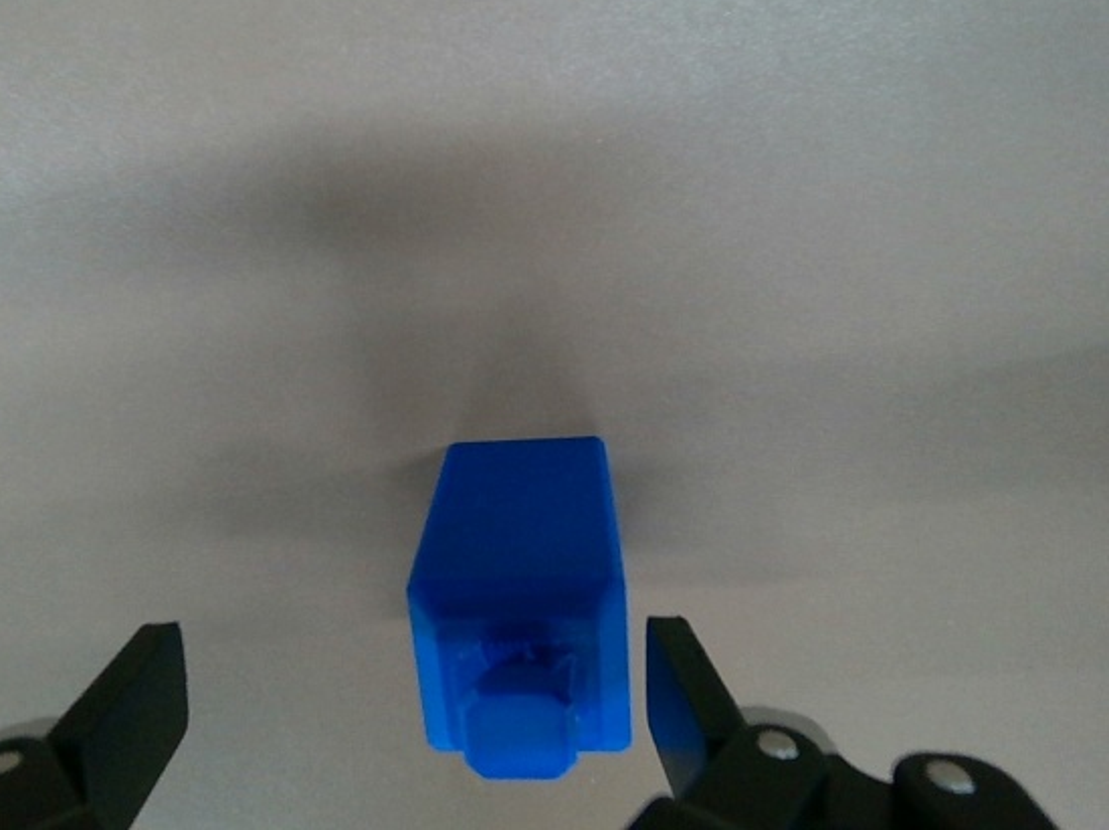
closer to camera: the tabletop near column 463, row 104 or the blue block?
Answer: The blue block is closer.
How far apart are the tabletop and the blue block near column 522, row 620 in real space, point to point?
Answer: approx 12.8 cm
How far should the jaws open to grab the blue block?
Answer: That'd be about 4.4 cm.
